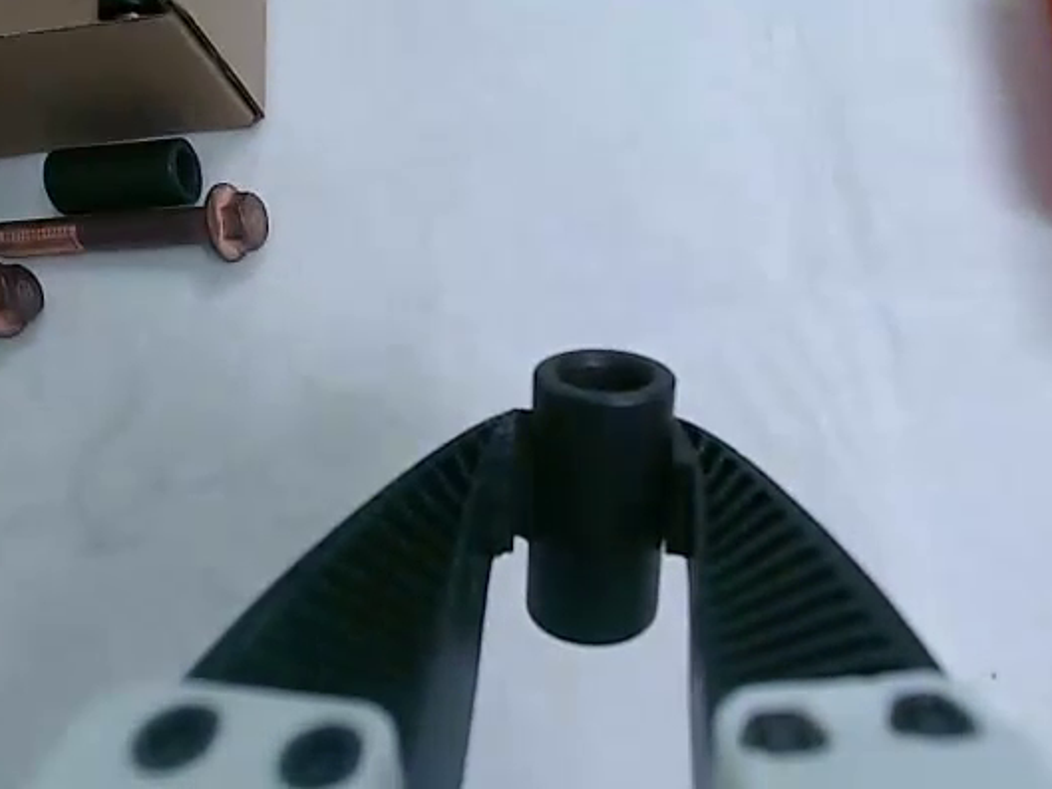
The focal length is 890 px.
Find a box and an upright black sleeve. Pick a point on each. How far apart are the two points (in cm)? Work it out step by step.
Box: at (92, 74), depth: about 22.6 cm
Upright black sleeve: at (603, 493), depth: about 12.5 cm
Offset across the image: about 15.6 cm
Depth offset = 22.6 - 12.5 = 10.1 cm
Total distance = sqrt(offset across the image^2 + depth offset^2) = sqrt(15.6^2 + 10.1^2) = 18.6 cm
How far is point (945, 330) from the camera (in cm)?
22.8
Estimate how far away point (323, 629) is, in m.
0.088
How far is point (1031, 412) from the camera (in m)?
0.221
